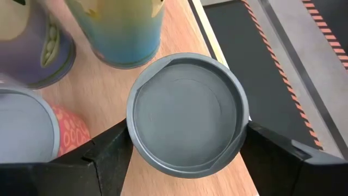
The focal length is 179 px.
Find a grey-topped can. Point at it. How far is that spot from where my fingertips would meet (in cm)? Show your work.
Where the fingertips would meet: pixel (190, 129), depth ~ 10.9 cm
Grey-topped can: pixel (187, 114), depth ~ 10.0 cm
Ahead = object depth - fingertip depth = 10.0 - 10.9 = -0.9 cm
Right of the fingertips ~ -0.2 cm
Down from the fingertips ~ -0.9 cm
Straight-line distance = sqrt(ahead**2 + right**2 + down**2) = sqrt((-0.9)**2 + (-0.2)**2 + (-0.9)**2) = 1.3 cm
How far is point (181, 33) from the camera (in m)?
0.18
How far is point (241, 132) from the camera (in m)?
0.10
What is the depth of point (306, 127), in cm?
113.4
